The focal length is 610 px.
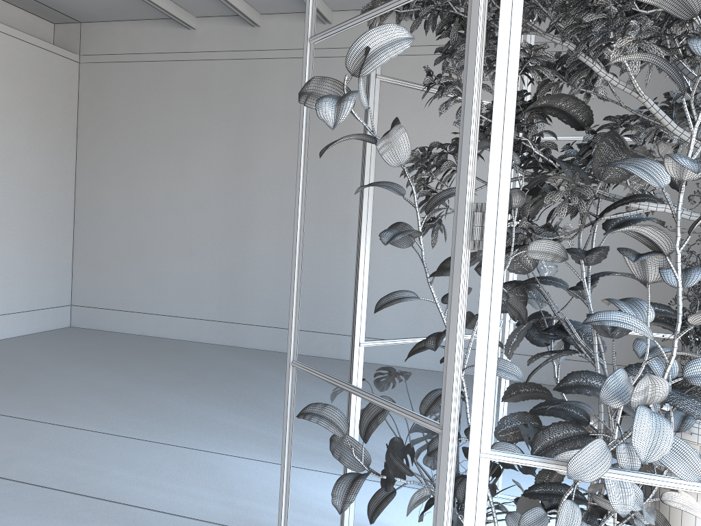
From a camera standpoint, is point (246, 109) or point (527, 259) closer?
point (527, 259)

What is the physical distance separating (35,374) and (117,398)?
1.25 meters

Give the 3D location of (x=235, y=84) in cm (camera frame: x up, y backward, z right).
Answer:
(233, -793, -150)

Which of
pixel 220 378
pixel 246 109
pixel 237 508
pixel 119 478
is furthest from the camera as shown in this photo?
pixel 246 109

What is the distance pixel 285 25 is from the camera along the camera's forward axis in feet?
25.3

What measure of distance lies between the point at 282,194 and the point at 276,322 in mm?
1649

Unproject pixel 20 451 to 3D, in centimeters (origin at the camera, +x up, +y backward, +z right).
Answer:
(-128, -414, -225)

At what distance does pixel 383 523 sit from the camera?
3.41m

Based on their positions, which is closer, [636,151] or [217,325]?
[636,151]

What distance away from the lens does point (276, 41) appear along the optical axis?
25.4 feet

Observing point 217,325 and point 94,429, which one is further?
point 217,325

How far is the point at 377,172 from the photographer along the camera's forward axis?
7.44 m

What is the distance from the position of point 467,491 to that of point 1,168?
7763mm

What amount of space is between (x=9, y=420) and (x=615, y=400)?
4.82 meters

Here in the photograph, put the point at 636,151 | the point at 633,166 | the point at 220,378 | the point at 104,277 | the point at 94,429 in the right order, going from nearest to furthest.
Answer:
the point at 633,166, the point at 636,151, the point at 94,429, the point at 220,378, the point at 104,277

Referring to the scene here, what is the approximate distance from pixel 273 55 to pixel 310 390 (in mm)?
4316

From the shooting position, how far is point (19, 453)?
4.10m

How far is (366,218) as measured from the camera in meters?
2.49

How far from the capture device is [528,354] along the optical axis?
276 inches

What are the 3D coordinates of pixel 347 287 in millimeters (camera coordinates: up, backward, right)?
(-304, -7599, -39)

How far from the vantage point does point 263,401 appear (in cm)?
565

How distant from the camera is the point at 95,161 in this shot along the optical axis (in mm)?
8578

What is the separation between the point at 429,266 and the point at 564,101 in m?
5.12
